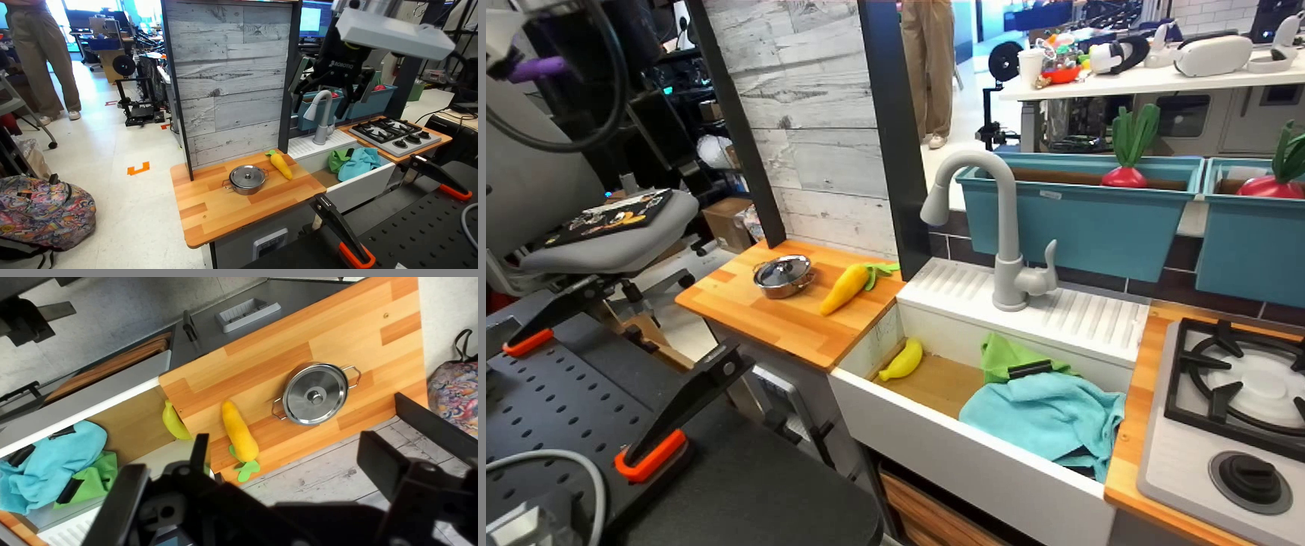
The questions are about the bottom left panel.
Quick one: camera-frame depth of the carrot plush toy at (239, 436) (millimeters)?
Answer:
Around 413 mm.
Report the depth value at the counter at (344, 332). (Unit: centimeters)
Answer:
40.1 cm.
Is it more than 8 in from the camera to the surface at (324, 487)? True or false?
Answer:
True
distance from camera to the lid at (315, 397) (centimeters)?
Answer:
Looks like 39.9 cm.
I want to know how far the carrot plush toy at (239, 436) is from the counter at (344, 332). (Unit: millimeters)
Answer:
Roughly 217 mm in a straight line.
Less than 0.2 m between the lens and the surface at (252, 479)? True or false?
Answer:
False
